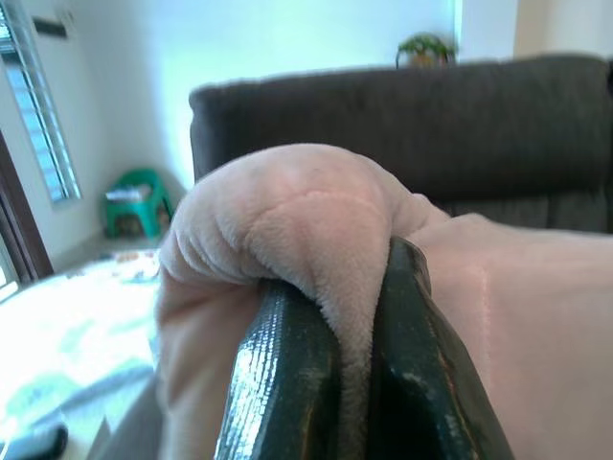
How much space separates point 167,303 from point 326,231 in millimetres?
63

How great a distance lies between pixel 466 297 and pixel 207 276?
6.4 centimetres

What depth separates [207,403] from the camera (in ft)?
0.339

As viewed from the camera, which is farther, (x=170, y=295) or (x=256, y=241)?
(x=170, y=295)

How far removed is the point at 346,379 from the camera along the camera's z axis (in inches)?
2.35

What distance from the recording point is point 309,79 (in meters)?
0.688

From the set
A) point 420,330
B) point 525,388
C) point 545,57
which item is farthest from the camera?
point 545,57

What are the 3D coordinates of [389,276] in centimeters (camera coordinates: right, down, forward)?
(1.4, 0.9, 6.8)

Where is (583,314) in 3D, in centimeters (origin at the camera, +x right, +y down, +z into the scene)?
(6.7, 2.2, 9.3)

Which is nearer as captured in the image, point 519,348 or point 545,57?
point 519,348

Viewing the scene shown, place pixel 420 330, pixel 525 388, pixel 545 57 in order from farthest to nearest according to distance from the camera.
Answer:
pixel 545 57, pixel 525 388, pixel 420 330

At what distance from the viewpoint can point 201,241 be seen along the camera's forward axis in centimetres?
7.9

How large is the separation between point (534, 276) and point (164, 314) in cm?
10.2

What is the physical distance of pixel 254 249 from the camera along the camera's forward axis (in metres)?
0.067

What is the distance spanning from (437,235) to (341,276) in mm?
64

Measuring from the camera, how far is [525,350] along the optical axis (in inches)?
3.55

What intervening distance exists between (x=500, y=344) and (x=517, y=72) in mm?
734

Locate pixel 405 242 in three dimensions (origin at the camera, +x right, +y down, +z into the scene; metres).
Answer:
(0.021, 0.004, 0.081)

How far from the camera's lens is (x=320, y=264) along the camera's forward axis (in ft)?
0.203

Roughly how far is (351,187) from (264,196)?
1.7 centimetres

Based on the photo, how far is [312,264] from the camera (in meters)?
0.062

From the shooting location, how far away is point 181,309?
107 mm
